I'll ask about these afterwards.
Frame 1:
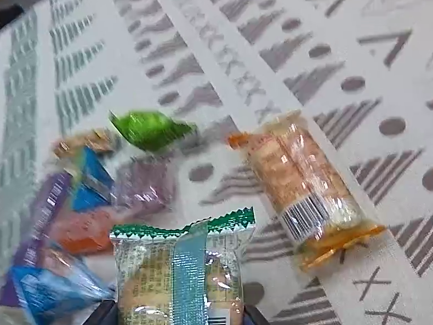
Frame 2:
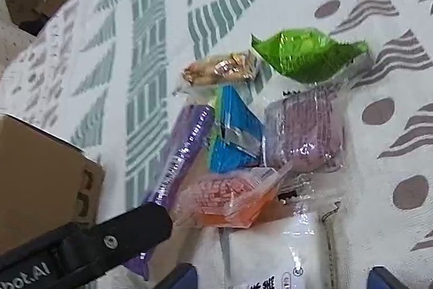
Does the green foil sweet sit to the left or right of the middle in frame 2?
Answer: Right
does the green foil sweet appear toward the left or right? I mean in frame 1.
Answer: Left
